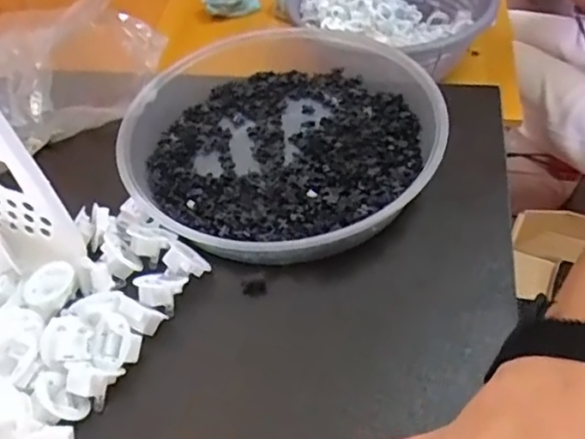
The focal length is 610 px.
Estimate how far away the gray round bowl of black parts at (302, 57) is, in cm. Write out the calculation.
Edge pixels: (115, 144), (447, 144)
Real size ≈ 24.0 cm
Size in pixels = 447 − 115 = 332 px
Depth = focal length × real size / size in pixels = 610 × 24.0 / 332 = 44.1 cm
